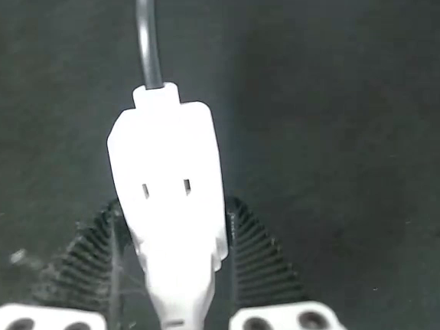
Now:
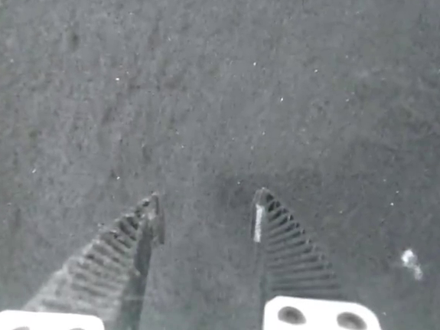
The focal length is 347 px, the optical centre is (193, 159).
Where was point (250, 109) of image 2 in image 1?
out of view
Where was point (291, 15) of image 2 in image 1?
out of view
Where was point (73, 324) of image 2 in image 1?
on the gripper
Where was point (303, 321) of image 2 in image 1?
on the gripper
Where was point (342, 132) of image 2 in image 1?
out of view
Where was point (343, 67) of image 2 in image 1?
out of view
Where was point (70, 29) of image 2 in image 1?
out of view
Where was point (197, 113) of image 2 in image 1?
out of view
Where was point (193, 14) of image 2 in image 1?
out of view
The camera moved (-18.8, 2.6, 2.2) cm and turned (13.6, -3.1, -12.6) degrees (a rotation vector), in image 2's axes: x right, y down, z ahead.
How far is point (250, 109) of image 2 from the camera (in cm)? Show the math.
Same point in image 1: out of view, so can't triangulate
Depth ≈ 15.1 cm
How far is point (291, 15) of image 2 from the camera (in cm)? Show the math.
Same point in image 1: out of view, so can't triangulate
Depth ≈ 14.8 cm
